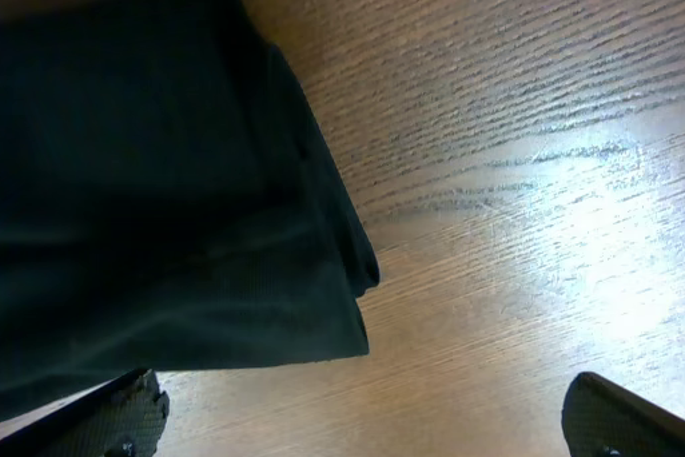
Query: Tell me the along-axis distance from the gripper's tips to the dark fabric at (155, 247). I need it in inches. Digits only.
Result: 2.9
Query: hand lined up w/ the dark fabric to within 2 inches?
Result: no
